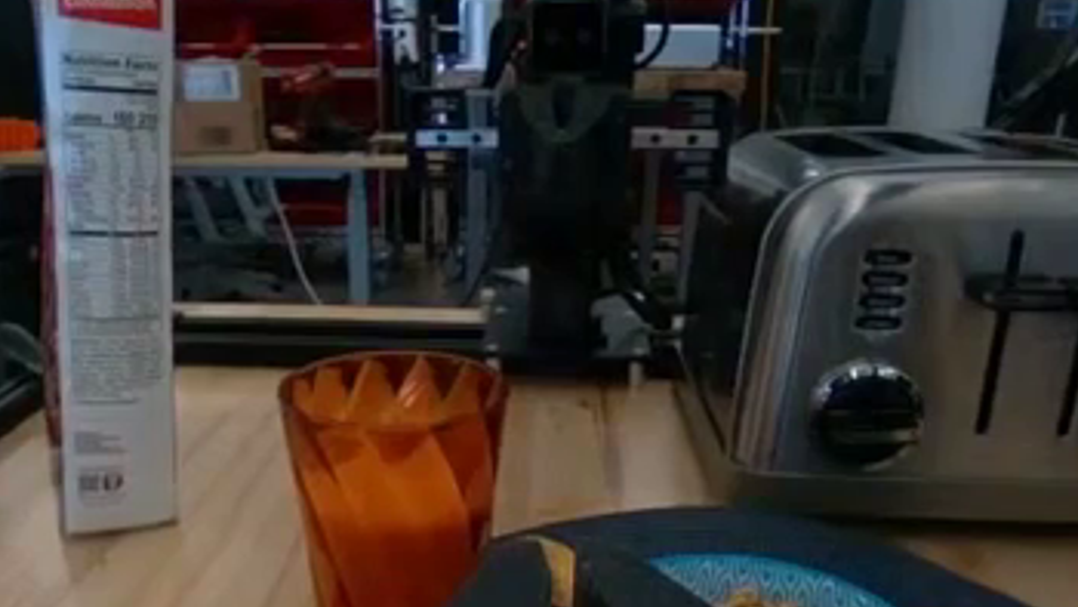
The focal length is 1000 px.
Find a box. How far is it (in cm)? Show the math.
Pixel: (220, 84)
Edges: (217, 61), (220, 153)
Apparent span = √((220 - 217)² + (153 - 61)²) = 92 px
True span ≈ 25.9 cm
Depth = focal length × true span / apparent span = 1000 × 25.9 / 92 = 281.5 cm
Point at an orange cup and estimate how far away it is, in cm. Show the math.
Pixel: (398, 528)
Edges: (300, 503), (491, 503)
Apparent span = 491 - 300 = 191 px
True span ≈ 7.5 cm
Depth = focal length × true span / apparent span = 1000 × 7.5 / 191 = 39.3 cm
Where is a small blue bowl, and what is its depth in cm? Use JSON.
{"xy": [719, 565], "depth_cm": 38.4}
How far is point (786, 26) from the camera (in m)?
5.212
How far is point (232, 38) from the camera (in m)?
4.853
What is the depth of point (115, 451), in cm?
50.3
